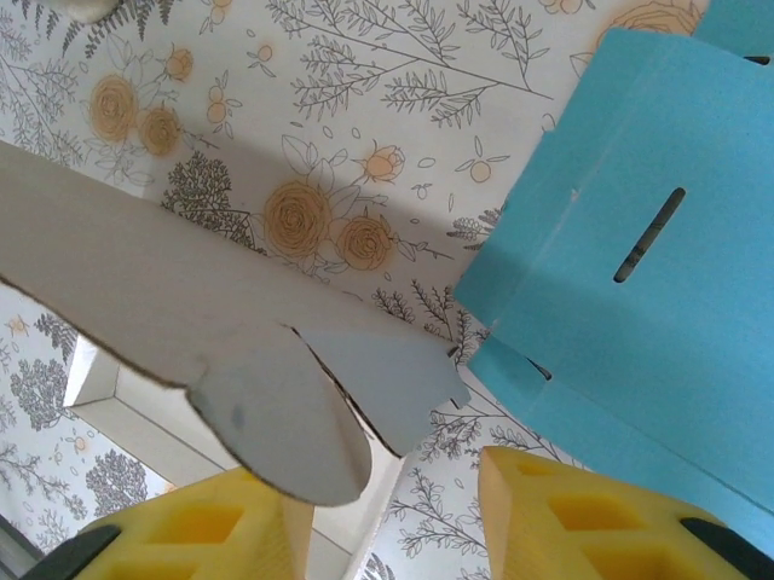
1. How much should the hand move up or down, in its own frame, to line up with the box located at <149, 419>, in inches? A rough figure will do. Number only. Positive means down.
5
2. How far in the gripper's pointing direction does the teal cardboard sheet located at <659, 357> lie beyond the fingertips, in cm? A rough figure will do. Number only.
8
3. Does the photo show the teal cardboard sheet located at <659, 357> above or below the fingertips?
Above
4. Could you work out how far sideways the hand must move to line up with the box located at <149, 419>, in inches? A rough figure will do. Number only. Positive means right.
-6
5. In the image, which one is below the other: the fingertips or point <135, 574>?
Point <135, 574>
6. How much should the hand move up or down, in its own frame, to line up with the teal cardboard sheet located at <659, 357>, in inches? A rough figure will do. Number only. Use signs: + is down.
1
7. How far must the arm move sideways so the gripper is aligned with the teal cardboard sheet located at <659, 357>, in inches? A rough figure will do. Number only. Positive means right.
4
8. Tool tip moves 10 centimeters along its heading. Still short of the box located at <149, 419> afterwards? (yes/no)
Yes
